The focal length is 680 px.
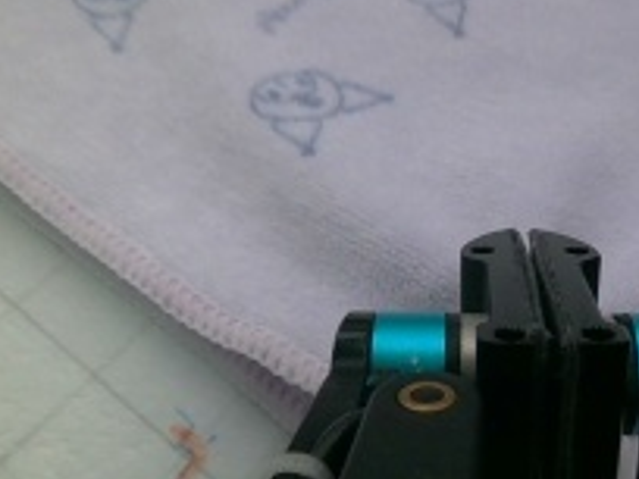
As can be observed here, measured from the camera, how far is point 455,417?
0.066 metres

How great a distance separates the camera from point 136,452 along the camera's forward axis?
125mm

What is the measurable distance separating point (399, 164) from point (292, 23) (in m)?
0.055

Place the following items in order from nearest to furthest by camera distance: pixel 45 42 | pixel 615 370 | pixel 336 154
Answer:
1. pixel 615 370
2. pixel 336 154
3. pixel 45 42

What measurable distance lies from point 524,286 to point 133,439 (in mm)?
76

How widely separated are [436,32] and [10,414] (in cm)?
12.4

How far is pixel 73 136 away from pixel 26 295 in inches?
1.40

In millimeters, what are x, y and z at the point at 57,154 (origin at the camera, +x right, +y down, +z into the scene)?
(-52, -17, 153)

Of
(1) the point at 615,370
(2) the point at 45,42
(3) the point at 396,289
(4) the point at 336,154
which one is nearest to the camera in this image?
(1) the point at 615,370

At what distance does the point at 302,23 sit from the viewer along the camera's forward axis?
175 millimetres

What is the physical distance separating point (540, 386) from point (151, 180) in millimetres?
96

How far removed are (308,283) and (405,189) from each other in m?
0.029

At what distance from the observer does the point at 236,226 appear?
0.443 feet

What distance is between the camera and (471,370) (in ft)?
0.268

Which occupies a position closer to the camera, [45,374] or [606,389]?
[606,389]

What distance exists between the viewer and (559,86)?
0.158 m

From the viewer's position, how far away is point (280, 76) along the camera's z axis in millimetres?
165

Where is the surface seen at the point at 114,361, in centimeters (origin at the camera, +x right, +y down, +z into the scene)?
(-3.7, 2.3, 13.5)

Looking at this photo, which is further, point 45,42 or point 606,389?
point 45,42

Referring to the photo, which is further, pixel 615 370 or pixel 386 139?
pixel 386 139

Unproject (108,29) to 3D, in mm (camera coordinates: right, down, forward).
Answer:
(-50, -51, 180)

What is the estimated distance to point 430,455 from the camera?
0.061 meters

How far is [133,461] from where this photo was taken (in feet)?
0.409
